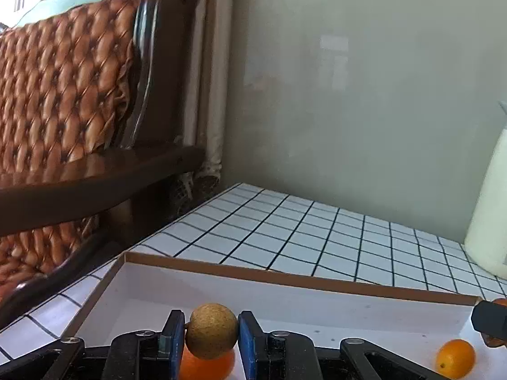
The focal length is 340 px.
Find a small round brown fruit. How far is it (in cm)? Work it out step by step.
Position in the image: (210, 336)
Edge pixels: (211, 303), (211, 359)
Apparent size = 359 - 303 = 56 px
Physical size ≈ 2.3 cm
Distance from the camera = focal length × physical size / apparent size = 340 × 2.3 / 56 = 14.0 cm
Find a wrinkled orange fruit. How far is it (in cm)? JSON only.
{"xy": [456, 356], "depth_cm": 20.2}
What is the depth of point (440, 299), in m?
0.245
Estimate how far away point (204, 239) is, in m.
0.413
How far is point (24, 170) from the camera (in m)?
0.581
